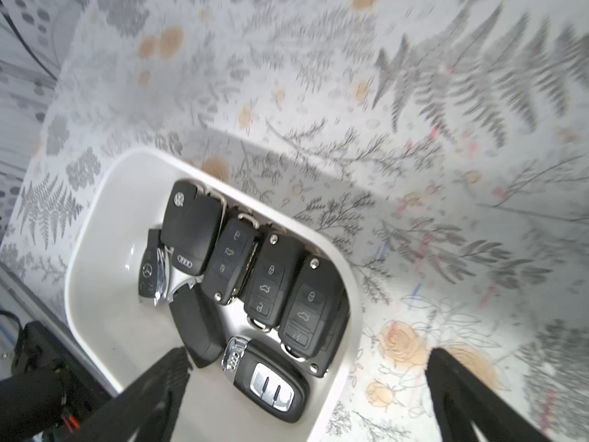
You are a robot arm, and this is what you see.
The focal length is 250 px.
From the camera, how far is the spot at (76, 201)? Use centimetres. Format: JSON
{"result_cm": 35.3}

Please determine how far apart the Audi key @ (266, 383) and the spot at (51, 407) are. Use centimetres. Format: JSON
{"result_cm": 25.8}

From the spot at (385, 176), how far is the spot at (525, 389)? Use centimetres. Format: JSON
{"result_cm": 15.7}

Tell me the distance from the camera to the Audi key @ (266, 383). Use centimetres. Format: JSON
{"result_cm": 20.0}

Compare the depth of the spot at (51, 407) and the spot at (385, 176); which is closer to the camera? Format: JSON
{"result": "spot at (385, 176)"}

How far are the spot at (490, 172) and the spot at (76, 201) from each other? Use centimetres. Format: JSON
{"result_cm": 47.3}

